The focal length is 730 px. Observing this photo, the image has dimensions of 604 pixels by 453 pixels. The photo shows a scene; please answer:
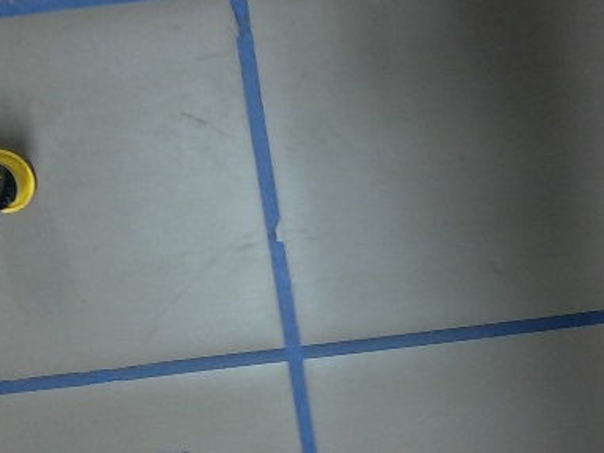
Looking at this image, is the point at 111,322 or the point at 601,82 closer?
the point at 601,82

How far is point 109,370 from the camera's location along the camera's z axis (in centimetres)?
49.9

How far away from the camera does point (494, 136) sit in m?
0.446

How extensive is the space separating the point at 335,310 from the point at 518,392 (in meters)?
0.140

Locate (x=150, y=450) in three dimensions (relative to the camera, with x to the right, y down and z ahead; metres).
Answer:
(-0.104, 0.154, 0.517)

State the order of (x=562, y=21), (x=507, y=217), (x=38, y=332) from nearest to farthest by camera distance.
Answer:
(x=562, y=21), (x=507, y=217), (x=38, y=332)

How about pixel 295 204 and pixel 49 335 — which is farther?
pixel 49 335

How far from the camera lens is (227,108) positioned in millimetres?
444

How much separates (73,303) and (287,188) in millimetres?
159

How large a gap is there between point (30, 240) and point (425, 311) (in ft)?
0.842

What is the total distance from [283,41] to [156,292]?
180mm

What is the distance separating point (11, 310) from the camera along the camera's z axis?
0.487m

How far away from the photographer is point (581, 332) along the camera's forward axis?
1.586 feet

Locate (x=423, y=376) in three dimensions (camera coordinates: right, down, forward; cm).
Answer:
(8.3, 10.2, 49.6)

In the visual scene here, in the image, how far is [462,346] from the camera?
48.9cm

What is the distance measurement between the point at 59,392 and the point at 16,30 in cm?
23.6

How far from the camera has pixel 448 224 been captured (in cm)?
46.4

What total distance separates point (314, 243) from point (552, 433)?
0.218 meters

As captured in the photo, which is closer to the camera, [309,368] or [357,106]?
[357,106]

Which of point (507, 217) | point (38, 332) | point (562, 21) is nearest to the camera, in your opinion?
point (562, 21)

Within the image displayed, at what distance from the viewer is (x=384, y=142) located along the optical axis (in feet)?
1.471

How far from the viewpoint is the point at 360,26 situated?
428 mm

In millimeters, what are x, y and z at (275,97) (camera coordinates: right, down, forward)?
(-16, -78, 442)
